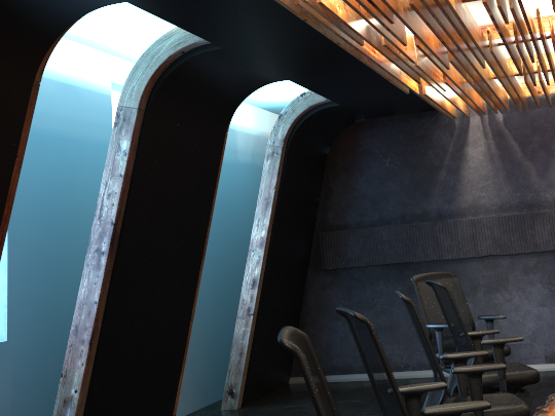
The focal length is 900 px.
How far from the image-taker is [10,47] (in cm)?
519

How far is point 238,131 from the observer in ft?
39.4

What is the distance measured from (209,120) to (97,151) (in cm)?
126

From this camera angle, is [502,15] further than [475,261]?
No

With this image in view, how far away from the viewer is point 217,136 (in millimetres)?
8199

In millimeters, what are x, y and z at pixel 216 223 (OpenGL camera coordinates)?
(-726, -166, -11077)

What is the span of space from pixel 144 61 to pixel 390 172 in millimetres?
5050

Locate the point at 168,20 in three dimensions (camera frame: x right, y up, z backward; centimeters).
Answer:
(-72, 121, -580)

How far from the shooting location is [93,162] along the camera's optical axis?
8478 mm

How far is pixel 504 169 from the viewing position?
10746mm

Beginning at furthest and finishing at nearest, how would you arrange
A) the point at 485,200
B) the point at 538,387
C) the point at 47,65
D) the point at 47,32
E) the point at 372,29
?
the point at 485,200 → the point at 538,387 → the point at 47,65 → the point at 372,29 → the point at 47,32

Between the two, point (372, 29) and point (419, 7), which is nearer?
point (419, 7)

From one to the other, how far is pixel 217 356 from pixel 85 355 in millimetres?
4047

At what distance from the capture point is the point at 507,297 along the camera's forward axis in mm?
10725

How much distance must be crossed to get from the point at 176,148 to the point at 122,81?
1928 mm

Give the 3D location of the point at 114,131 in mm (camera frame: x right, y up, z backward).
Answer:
(-1226, 572, -6880)

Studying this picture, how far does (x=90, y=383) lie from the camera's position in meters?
6.99

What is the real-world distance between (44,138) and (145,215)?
126 cm

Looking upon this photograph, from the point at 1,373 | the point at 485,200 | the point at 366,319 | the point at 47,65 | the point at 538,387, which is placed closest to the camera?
the point at 366,319

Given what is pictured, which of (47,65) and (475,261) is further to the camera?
(475,261)

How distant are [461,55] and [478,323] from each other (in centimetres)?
433

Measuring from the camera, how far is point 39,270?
762cm

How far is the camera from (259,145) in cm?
1271
